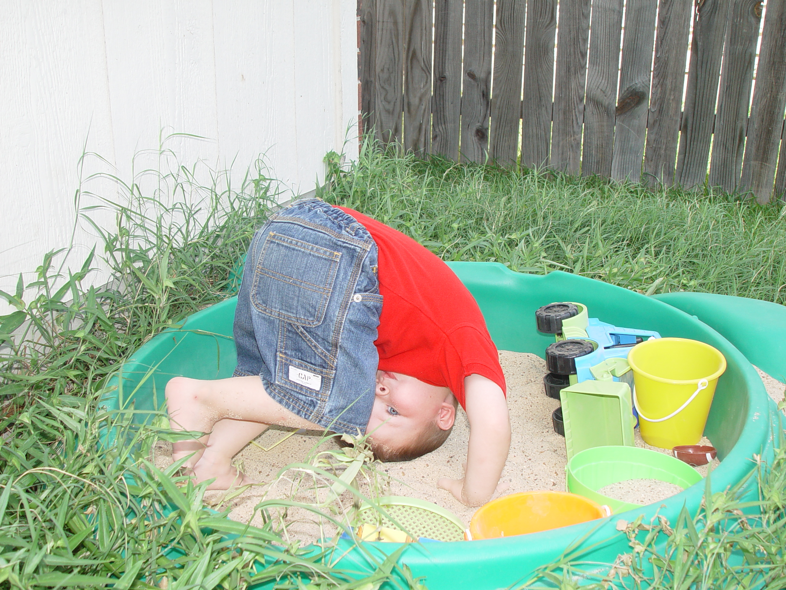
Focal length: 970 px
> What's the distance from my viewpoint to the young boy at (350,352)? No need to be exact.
153 cm
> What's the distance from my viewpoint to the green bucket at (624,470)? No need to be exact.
161 cm
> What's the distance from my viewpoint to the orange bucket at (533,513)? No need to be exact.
148 cm
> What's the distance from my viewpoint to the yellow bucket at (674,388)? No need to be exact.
170 cm
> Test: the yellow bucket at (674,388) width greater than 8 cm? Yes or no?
yes
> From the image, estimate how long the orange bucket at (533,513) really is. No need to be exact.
21 cm
